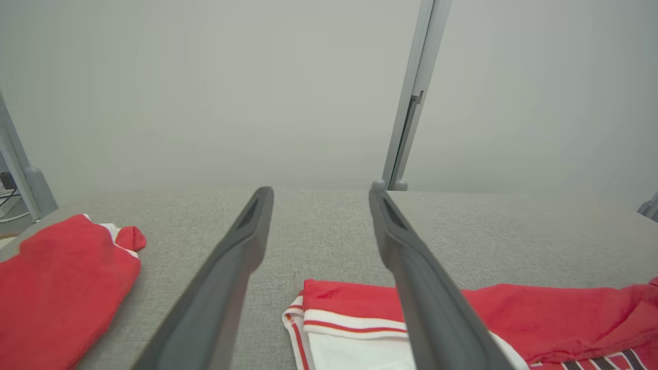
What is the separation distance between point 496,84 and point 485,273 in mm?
577

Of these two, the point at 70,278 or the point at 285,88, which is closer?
the point at 70,278

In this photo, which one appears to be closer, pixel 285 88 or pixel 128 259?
pixel 128 259

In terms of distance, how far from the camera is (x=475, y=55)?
23.95 inches

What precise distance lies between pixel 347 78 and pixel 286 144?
0.228 meters

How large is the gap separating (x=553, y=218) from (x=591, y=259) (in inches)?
4.08

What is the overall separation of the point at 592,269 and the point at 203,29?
0.776 meters

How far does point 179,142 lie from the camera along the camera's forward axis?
63.5cm

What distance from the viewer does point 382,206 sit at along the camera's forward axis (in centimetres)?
9.2

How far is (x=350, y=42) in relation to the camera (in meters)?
0.568

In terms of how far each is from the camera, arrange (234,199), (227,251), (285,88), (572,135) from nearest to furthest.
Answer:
1. (227,251)
2. (234,199)
3. (285,88)
4. (572,135)

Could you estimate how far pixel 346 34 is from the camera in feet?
1.837

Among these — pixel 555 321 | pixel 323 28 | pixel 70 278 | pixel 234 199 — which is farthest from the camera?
pixel 323 28

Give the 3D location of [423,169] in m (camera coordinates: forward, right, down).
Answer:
(0.753, 0.281, -0.027)

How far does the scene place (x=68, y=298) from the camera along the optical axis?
180 millimetres

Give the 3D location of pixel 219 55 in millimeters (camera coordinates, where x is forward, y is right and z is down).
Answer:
(552, -247, -275)

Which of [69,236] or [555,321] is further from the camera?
[555,321]

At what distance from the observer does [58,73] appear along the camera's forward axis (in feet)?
1.730

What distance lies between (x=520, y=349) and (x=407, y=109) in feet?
1.866

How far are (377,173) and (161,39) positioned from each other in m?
0.618

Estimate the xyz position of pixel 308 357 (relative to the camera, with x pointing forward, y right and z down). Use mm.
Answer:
(187, -16, 136)

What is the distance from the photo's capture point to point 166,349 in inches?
2.00

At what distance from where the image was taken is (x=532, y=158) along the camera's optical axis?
773 millimetres
